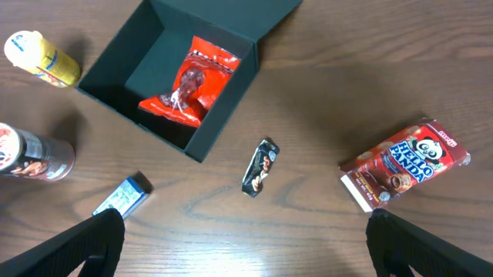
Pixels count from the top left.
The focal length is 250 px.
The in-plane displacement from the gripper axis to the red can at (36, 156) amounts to 28.4 centimetres to the left and 9.2 centimetres down.
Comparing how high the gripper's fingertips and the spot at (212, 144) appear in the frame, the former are lower.
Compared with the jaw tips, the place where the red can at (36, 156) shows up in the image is higher.
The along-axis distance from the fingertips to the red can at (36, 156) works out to 22.1 centimetres.
